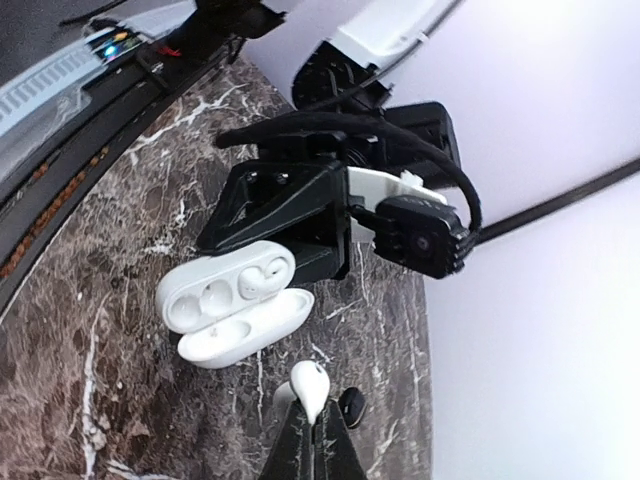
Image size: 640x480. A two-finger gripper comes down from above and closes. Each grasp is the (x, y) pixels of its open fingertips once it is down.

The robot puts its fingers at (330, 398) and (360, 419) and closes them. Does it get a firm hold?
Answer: Yes

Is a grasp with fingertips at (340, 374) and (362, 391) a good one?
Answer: No

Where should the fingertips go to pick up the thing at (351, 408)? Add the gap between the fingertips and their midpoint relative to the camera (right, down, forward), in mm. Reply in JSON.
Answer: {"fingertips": [[341, 434], [349, 380]], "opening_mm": 77, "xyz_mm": [46, 211, 401]}

